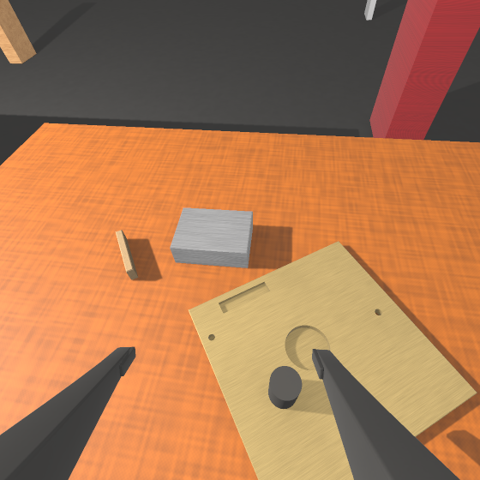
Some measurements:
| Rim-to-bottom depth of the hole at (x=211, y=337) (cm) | 0.5 cm |
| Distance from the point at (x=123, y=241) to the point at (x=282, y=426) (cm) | 22.7 cm |
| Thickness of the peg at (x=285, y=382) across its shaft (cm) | 2.2 cm |
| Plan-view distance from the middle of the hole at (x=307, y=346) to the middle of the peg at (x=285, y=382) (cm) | 4.2 cm |
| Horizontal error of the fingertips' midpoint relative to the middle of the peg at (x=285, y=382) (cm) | 3.6 cm |
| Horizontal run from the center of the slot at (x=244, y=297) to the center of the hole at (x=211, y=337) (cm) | 4.7 cm |
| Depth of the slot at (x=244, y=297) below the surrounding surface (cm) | 0.4 cm |
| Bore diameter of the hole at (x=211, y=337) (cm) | 0.6 cm |
